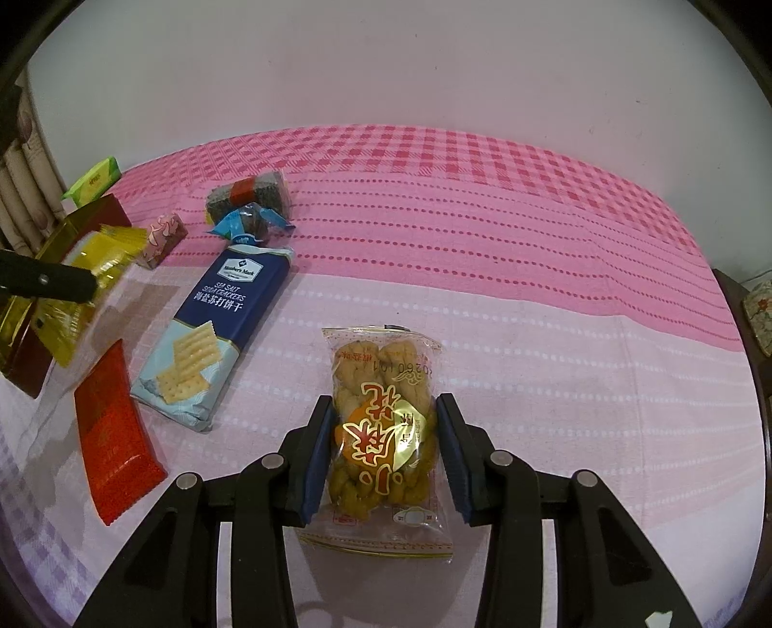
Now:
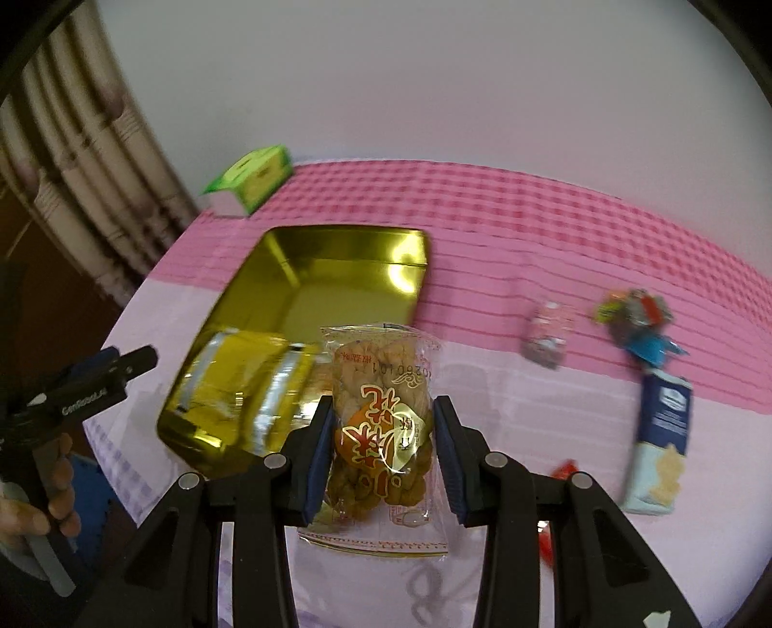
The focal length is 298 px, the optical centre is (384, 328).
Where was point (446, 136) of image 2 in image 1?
[205, 121]
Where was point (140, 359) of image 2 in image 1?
moved
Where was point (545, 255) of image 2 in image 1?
[211, 187]
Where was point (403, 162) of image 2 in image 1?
[182, 151]
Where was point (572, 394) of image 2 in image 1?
[152, 287]
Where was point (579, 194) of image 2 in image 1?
[303, 132]
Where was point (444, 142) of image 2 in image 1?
[205, 126]
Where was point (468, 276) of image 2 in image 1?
[147, 220]
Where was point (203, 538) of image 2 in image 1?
on the gripper
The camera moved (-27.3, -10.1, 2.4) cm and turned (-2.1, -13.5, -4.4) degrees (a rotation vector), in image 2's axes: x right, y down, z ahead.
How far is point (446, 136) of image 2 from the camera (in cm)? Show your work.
Match in image 1: (205, 121)
Lens distortion: too large to triangulate
Estimated depth ≈ 35.6 cm
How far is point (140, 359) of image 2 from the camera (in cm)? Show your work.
Match in image 1: it moved, so can't triangulate
Estimated depth ≈ 16.4 cm
